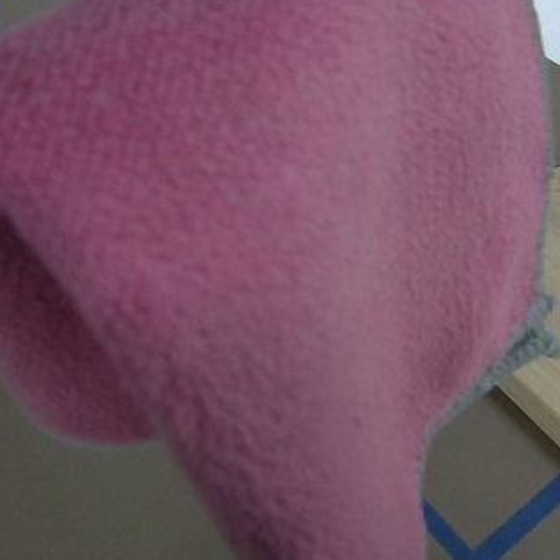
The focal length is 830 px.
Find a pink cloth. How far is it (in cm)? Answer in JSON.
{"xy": [121, 194], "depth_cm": 10.5}
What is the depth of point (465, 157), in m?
0.14
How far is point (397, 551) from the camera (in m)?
0.13
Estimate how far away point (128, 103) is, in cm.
10.7
